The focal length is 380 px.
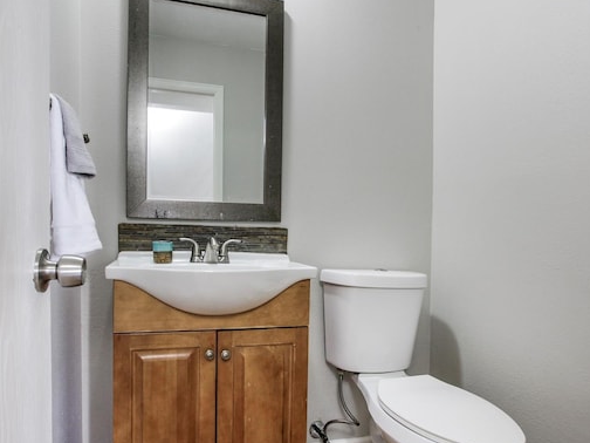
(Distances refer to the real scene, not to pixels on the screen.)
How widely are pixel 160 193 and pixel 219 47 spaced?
25.9 inches

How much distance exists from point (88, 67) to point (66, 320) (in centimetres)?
93

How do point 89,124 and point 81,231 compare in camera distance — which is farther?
point 89,124

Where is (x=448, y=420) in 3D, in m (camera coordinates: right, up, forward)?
(0.42, -0.55, 1.09)

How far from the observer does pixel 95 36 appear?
1386 mm

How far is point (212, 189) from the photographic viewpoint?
1548 mm

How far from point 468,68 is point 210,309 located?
1.47 meters

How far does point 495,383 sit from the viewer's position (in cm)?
151

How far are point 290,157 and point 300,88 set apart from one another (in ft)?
1.01

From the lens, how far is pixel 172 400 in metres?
1.15

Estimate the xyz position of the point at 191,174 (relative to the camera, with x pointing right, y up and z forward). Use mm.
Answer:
(-427, 195, 1524)

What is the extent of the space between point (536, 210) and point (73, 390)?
5.62ft

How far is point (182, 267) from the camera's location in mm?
1203

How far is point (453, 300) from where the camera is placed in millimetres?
1729

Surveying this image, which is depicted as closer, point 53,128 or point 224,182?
point 53,128

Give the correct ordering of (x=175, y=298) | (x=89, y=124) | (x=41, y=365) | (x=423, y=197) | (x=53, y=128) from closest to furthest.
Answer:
(x=41, y=365) < (x=53, y=128) < (x=175, y=298) < (x=89, y=124) < (x=423, y=197)

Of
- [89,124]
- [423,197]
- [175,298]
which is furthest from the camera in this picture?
[423,197]

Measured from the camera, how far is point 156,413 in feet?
3.72

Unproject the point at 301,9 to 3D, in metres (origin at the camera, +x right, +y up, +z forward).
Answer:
(0.03, 0.93, 1.66)

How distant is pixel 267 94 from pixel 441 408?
1.30 metres

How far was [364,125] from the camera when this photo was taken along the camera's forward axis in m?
1.76

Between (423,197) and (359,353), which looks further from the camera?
(423,197)

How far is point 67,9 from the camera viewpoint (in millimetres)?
1193
